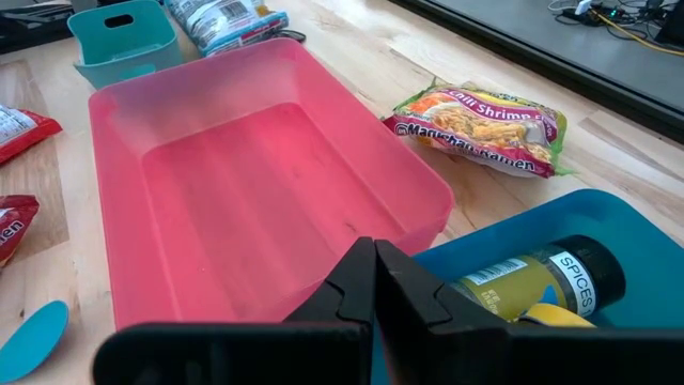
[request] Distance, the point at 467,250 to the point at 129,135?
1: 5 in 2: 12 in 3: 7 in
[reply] 2: 12 in
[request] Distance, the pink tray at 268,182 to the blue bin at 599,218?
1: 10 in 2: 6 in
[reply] 1: 10 in
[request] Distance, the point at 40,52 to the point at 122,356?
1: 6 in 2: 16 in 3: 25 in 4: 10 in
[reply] 3: 25 in
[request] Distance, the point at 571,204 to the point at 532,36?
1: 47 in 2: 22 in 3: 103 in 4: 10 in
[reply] 3: 103 in
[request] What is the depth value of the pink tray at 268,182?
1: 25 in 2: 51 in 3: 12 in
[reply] 3: 12 in
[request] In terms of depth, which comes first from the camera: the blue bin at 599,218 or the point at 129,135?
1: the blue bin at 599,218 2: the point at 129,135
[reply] 1: the blue bin at 599,218
